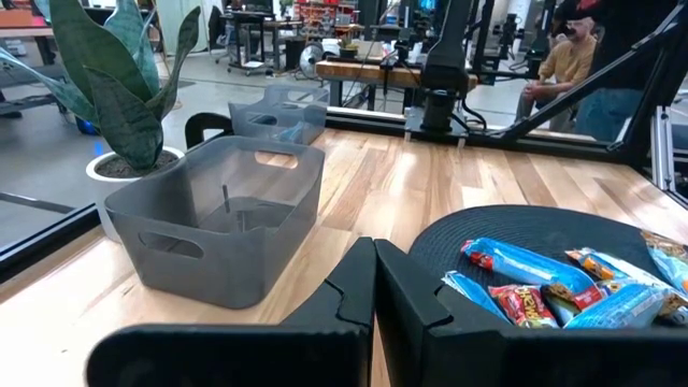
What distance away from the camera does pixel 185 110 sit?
137.37 inches

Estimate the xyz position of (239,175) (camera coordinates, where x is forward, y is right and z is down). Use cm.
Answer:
(45.2, -14.0, -2.7)

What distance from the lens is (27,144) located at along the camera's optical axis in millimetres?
2777

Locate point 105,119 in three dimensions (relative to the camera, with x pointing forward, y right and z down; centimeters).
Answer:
(30.9, -21.6, -6.9)

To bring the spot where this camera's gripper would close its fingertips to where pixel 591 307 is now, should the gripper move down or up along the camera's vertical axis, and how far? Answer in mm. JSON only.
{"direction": "down", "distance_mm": 66}

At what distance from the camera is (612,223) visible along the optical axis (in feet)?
1.472

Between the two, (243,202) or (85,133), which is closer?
(243,202)

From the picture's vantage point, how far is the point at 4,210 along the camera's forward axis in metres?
1.912

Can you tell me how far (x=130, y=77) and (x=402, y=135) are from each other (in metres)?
0.542

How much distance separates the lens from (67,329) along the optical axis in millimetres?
270

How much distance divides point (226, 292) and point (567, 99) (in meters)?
0.666

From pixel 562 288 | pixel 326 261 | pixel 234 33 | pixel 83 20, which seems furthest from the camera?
pixel 234 33

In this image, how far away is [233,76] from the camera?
4.886 meters

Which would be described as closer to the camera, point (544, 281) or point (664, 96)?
point (544, 281)

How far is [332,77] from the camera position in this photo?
1.803m

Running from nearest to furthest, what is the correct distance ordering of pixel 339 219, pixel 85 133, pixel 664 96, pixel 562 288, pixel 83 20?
pixel 83 20 < pixel 562 288 < pixel 339 219 < pixel 664 96 < pixel 85 133

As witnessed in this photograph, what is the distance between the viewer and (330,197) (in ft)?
1.596

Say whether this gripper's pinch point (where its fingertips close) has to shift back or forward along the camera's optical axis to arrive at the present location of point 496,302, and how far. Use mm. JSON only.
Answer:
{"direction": "forward", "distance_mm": 183}

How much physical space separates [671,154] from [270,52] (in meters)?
5.157

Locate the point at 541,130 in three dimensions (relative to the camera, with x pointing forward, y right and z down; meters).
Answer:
(0.756, 0.425, -0.144)

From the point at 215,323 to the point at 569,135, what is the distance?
29.99 inches

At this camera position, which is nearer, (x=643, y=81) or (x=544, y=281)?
(x=544, y=281)

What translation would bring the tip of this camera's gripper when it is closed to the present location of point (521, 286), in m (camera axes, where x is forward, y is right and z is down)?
(0.185, 0.139, 0.058)

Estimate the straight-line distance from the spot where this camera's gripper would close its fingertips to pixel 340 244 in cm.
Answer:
28.1

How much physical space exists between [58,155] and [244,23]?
2.958 meters

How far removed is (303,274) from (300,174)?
0.137m

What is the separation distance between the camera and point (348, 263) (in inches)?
3.30
